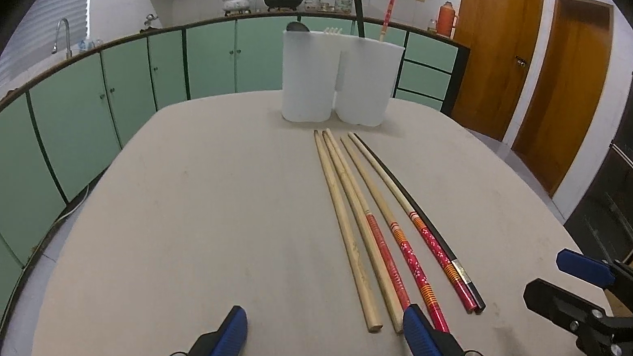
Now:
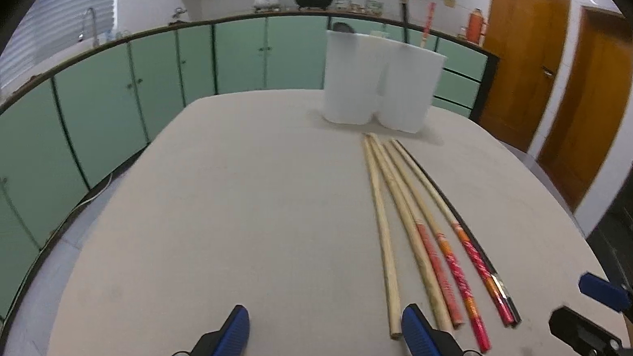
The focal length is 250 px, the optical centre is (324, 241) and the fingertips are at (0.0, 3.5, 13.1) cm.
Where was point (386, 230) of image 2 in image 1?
[346, 223]
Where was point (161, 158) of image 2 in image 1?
[132, 165]
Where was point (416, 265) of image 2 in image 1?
[366, 255]
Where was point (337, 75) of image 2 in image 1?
[293, 73]
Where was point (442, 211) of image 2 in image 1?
[398, 201]
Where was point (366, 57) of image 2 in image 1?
[322, 53]
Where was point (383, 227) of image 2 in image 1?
[343, 221]
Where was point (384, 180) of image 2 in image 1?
[337, 174]
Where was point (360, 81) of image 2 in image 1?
[316, 78]
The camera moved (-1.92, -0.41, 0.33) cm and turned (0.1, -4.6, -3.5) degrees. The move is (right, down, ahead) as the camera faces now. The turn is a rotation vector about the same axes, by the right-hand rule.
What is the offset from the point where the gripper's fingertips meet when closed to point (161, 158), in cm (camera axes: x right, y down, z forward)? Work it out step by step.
Same point in image 1: (132, 165)
Lens distortion: too large to triangulate
Depth ≈ 22.0 cm
Right of the camera ≈ -17.8 cm
Down from the camera ≈ -9.1 cm
From the fingertips = (right, down, depth) - fingertips = (-17.8, -9.1, 22.0) - (0.0, 3.5, 13.1) = (-17.8, -12.6, 8.9) cm
Would the fingertips close on that exact spot? no
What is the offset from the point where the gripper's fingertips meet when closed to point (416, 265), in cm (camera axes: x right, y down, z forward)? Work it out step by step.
Same point in image 1: (366, 255)
Lens distortion: too large to triangulate
Depth ≈ 15.4 cm
Right of the camera ≈ 5.9 cm
Down from the camera ≈ 1.6 cm
From the fingertips = (right, down, depth) - fingertips = (5.9, 1.6, 15.4) - (0.0, 3.5, 13.1) = (5.9, -1.9, 2.3) cm
Would the fingertips close on that exact spot? no
